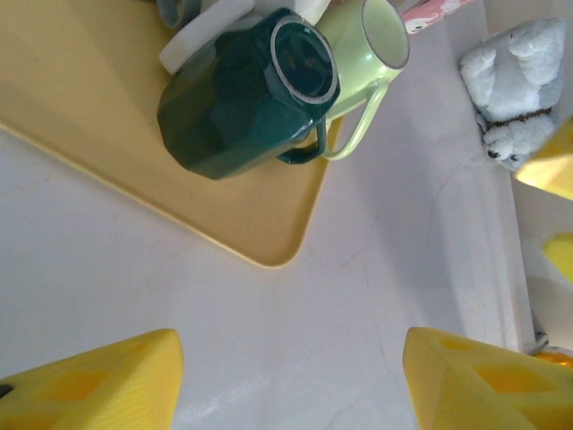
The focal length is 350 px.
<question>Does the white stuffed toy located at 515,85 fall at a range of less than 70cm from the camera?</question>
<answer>Yes</answer>
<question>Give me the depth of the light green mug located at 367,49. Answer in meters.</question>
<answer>It's roughly 0.241m from the lens.</answer>
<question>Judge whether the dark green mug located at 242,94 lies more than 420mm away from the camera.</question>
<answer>No</answer>
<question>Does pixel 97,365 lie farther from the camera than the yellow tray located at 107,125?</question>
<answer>No</answer>
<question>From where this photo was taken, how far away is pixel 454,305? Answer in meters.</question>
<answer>Its depth is about 0.472m.</answer>
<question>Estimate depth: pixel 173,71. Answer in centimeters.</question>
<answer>Looks like 23.4cm.</answer>
